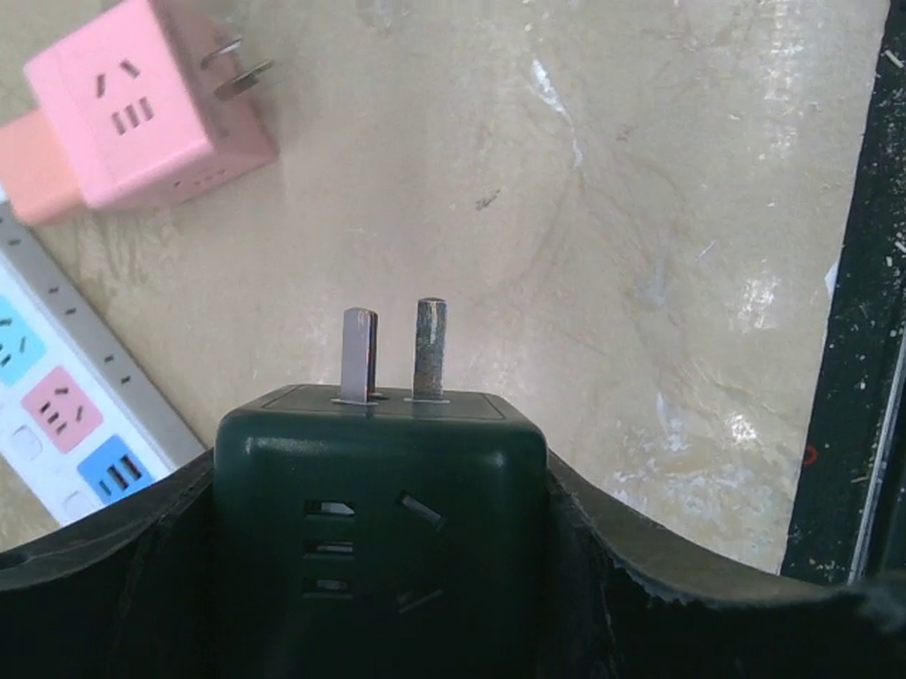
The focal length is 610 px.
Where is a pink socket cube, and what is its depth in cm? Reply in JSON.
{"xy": [157, 142], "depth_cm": 21.8}
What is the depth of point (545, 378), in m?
0.273
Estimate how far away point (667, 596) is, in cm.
5.8
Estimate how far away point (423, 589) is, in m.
0.101
